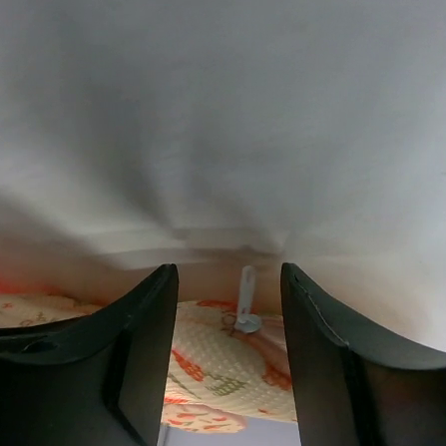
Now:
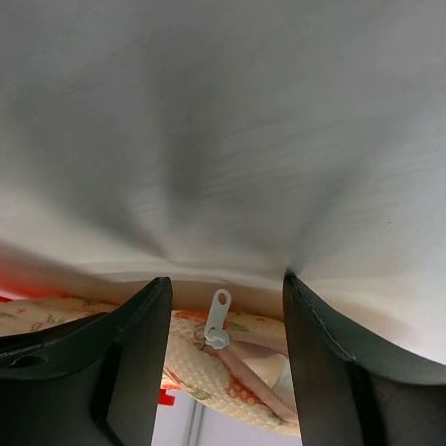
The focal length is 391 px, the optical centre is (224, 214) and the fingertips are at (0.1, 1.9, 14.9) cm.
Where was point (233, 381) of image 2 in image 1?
[270, 368]
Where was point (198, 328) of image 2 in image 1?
[225, 314]
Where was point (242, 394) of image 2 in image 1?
[281, 381]
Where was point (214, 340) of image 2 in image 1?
[245, 322]
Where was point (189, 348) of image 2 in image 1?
[217, 335]
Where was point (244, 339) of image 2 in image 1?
[275, 324]
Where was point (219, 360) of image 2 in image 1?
[251, 346]
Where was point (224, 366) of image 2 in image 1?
[258, 352]
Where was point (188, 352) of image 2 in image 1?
[216, 339]
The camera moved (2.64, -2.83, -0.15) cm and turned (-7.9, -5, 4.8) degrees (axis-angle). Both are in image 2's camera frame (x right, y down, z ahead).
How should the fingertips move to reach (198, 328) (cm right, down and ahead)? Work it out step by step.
Same point in image 1: (225, 314)
Lens distortion: small
Corrected for the turn = (225, 314) rotated by (7.9, 5, -4.8) degrees = (265, 257)
Shift in y = 257 - 328 = -71 px
Pixels from centre = 257 - 214 = 43 px
Depth = (focal length * move down - pixels from centre * move ahead) / shift = (391 * (-2.83) - 43 * (-0.15)) / (-71) = (-1106.53 - (-6.45)) / (-71) = -1100.08 / (-71) = 15.5 cm
Right of the camera = (x - centre x) * depth / focal length = (198 - 224) * 15.5 / 391 = -1.0 cm
Down from the camera = (y - centre y) * depth / focal length = (328 - 214) * 15.5 / 391 = 4.5 cm
Offset = (right, down, depth) - fingertips = (-1.0, 4.5, 15.5) - (0.1, 1.9, 14.9) = (-1.1, 2.6, 0.6) cm
Is that point where the fingertips would close? no
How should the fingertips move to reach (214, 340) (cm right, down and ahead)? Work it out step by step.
Same point in image 1: (245, 322)
Lens distortion: small
Corrected for the turn = (245, 322) rotated by (7.9, 5, -4.8) degrees = (285, 263)
Shift in y = 263 - 340 = -77 px
Pixels from centre = 263 - 214 = 49 px
Depth = (focal length * move down - pixels from centre * move ahead) / shift = (391 * (-2.83) - 49 * (-0.15)) / (-77) = (-1106.53 - (-7.35)) / (-77) = -1099.18 / (-77) = 14.3 cm
Right of the camera = (x - centre x) * depth / focal length = (214 - 224) * 14.3 / 391 = -0.4 cm
Down from the camera = (y - centre y) * depth / focal length = (340 - 214) * 14.3 / 391 = 4.6 cm
Offset = (right, down, depth) - fingertips = (-0.4, 4.6, 14.3) - (0.1, 1.9, 14.9) = (-0.5, 2.7, -0.6) cm
Is that point where the fingertips would close? maybe
